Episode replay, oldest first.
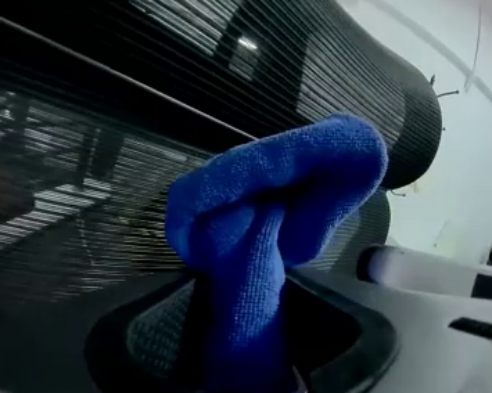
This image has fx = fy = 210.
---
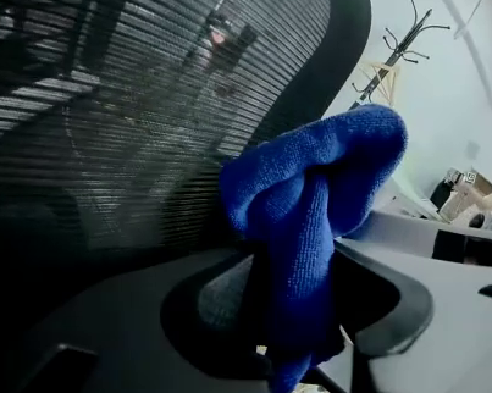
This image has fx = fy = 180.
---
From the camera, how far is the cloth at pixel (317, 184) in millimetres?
approximately 86 mm
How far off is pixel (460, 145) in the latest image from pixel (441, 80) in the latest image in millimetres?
approximately 956 mm
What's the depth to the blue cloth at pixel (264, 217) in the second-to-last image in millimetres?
approximately 87 mm
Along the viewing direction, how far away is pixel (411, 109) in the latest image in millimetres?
approximately 981 mm
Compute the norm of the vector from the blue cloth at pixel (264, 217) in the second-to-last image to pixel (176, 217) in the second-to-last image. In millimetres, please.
approximately 36 mm
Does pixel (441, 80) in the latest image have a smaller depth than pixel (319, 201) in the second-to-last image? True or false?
false
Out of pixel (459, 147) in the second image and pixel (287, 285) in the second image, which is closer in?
pixel (287, 285) in the second image
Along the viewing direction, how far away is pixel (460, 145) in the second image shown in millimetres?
approximately 1109 mm
